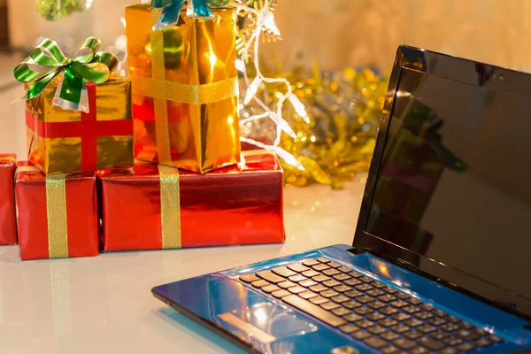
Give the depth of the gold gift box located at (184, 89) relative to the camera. ~1.48 m
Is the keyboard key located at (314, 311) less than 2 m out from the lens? yes
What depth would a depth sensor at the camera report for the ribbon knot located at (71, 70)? ~1.44 m
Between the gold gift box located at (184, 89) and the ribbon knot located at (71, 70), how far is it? ~0.14 m
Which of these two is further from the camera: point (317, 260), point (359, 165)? point (359, 165)
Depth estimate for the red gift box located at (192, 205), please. ~1.49 m
